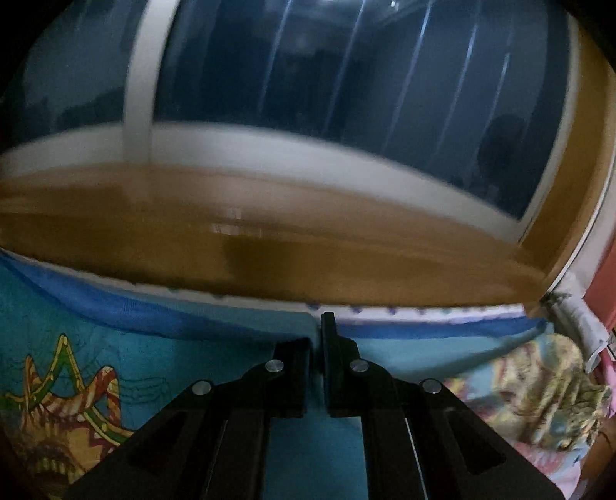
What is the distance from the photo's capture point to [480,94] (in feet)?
0.724

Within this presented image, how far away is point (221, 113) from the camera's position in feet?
0.728

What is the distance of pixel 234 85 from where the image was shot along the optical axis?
0.205m

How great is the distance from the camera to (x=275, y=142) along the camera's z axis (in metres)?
0.254

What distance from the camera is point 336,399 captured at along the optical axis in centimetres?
6.9

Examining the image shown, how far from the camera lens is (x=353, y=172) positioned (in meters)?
0.288

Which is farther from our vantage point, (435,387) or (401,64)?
(401,64)

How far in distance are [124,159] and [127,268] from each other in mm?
168

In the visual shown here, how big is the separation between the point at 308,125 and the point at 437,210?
0.784 feet

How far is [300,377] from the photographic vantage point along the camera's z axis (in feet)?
0.261

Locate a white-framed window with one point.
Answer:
[269,142]

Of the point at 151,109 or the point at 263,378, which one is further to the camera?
the point at 151,109

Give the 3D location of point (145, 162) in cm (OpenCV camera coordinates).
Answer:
(-20.8, -12.1, 22.8)

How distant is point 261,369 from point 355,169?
26.9 centimetres

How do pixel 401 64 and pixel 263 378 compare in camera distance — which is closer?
pixel 263 378

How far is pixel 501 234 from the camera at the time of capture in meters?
0.390

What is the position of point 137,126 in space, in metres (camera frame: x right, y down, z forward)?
(-0.211, -0.162, 0.198)

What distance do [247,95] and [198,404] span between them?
28.1cm
